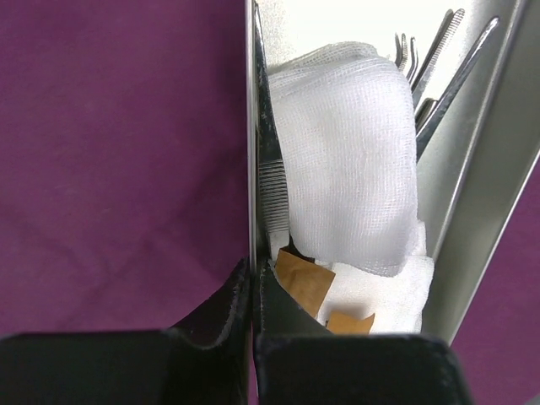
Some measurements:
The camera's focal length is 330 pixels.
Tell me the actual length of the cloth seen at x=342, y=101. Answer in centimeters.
roughly 8.6 cm

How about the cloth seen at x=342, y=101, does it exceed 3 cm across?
yes

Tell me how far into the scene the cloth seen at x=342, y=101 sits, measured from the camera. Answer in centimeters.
roughly 10.8 cm

